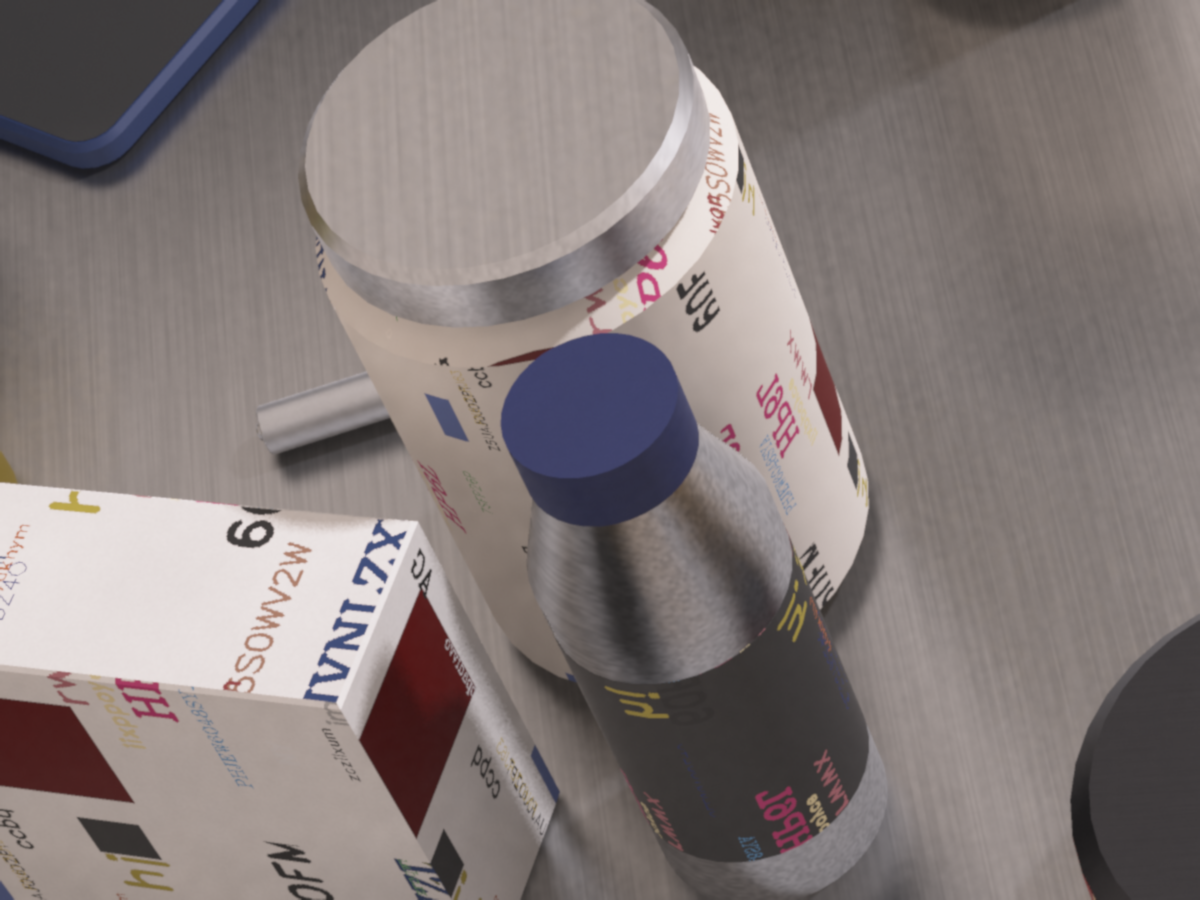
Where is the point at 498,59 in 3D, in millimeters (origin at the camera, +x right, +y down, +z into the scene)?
(-18, -68, 706)

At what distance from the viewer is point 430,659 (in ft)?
2.313

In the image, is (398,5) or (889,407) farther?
(398,5)

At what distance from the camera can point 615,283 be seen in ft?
2.254

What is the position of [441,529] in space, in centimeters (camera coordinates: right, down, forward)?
(-3.2, 1.6, 80.9)

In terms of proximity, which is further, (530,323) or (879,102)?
(879,102)

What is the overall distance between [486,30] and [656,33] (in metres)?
0.032

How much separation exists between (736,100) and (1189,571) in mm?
167

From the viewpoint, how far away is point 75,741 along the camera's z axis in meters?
0.716

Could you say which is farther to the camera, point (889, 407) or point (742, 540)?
point (889, 407)

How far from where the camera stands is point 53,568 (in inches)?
28.08

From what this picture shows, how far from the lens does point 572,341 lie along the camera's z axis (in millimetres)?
666

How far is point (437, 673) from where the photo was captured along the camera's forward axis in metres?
0.708

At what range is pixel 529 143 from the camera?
691mm

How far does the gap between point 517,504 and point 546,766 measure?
0.059 m

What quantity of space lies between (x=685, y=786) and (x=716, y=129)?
114mm

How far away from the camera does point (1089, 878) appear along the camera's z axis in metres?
0.678

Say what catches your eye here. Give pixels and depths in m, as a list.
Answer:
- jar (553,234): 0.676 m
